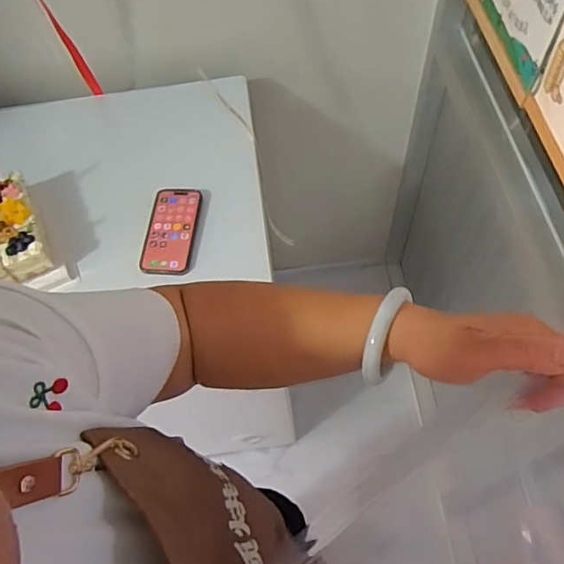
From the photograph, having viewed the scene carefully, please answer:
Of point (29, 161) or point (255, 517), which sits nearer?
point (255, 517)

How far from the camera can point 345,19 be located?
100.7 cm

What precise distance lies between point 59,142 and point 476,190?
801 millimetres

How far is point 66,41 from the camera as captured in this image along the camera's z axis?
0.923m

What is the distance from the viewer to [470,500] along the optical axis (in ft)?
4.108

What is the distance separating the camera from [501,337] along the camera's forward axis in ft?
1.047

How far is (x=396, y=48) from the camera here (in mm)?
1052

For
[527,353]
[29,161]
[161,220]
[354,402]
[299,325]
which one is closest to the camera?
[527,353]

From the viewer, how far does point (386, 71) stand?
3.585ft

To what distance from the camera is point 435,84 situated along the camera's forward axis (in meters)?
1.082

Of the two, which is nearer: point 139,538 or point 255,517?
point 139,538

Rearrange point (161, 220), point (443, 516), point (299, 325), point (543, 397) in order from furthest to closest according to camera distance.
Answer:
point (443, 516) > point (161, 220) > point (299, 325) > point (543, 397)

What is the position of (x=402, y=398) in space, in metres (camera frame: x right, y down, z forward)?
(0.314, 0.302, 1.372)

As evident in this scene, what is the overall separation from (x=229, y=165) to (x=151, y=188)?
0.141 meters

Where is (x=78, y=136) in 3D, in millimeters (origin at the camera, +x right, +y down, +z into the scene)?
(-385, -274, 976)

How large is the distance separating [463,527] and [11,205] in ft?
3.800

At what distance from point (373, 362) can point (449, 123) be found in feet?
2.840

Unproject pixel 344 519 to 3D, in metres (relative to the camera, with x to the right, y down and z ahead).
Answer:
(0.156, 0.590, 1.313)

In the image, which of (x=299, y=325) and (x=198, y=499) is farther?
(x=299, y=325)

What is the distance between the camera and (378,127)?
47.72 inches

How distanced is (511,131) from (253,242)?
1.616 ft

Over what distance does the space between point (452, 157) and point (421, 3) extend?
0.312 metres

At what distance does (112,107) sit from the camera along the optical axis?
0.999 metres
